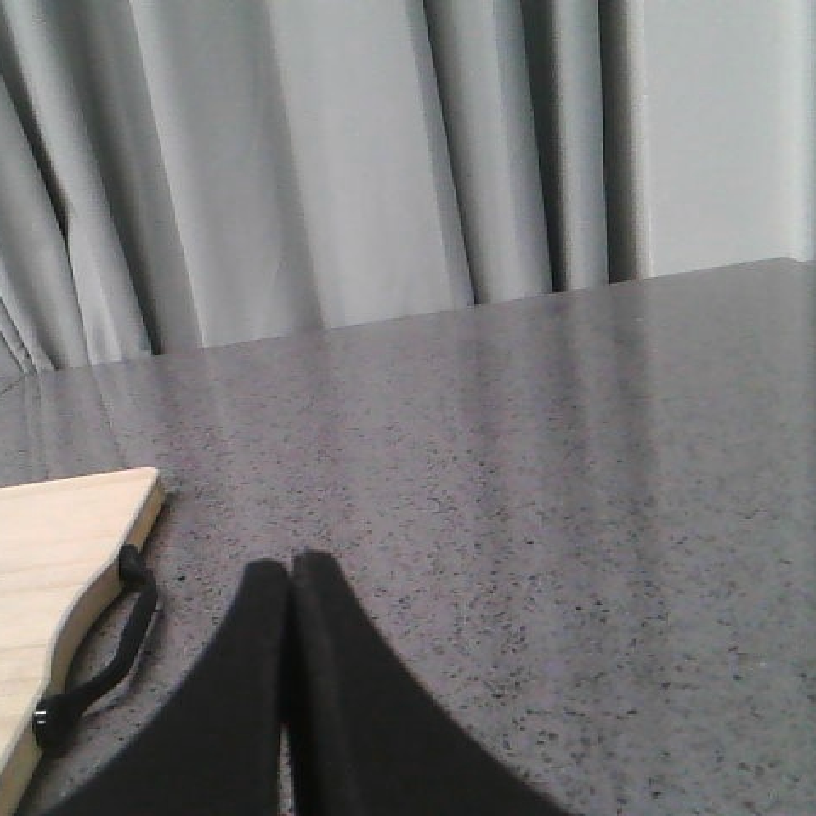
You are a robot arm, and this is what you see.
Measured only along the gripper's pointing direction, how far away from the fingertips is the black strap handle at x=58, y=713?
=> Approximately 4.6 inches.
Would you say the end effector should go up or down, in its camera view, to point directly at the black strap handle at x=58, y=713?
=> Shift down, then it points at the black strap handle at x=58, y=713.
what's the side-to-side gap from the fingers to the black strap handle at x=58, y=713
=> From here, 3.0 inches left.
